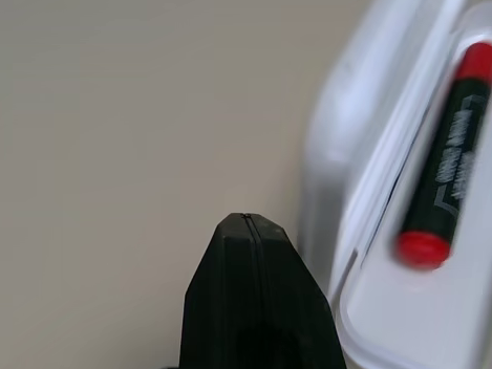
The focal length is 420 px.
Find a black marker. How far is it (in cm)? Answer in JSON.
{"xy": [427, 231], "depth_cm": 14.8}
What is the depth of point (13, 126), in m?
0.269
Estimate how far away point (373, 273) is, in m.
0.157
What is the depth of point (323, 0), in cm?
25.8
